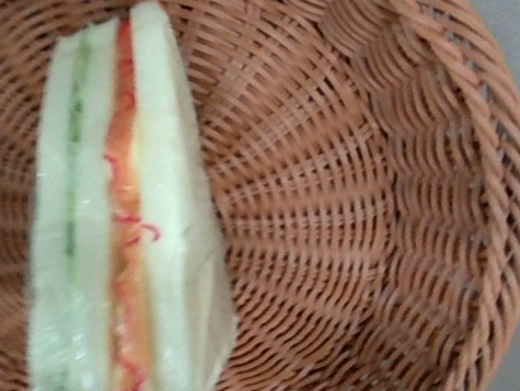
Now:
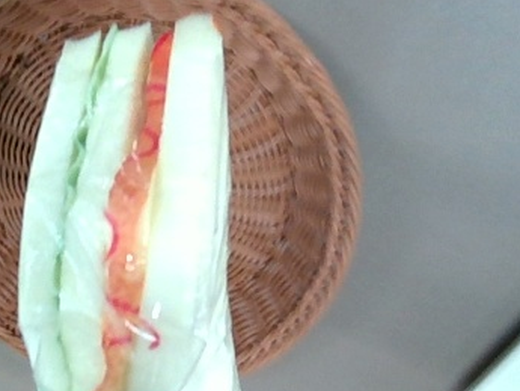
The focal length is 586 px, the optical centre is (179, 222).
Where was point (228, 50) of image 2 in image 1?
out of view
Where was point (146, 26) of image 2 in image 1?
moved
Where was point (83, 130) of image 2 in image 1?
moved
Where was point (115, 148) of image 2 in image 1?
moved
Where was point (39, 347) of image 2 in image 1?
moved
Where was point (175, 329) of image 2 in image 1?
moved
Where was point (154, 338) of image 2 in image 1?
moved
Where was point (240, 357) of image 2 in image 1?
out of view
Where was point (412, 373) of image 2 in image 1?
out of view
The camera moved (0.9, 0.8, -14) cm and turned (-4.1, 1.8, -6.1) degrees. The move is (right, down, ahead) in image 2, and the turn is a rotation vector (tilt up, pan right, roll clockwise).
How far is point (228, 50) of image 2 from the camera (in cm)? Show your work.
Match in image 1: out of view, so can't triangulate
Depth ≈ 34.8 cm
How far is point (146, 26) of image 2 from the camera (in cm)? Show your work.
Match in image 1: it moved, so can't triangulate
Depth ≈ 16.8 cm
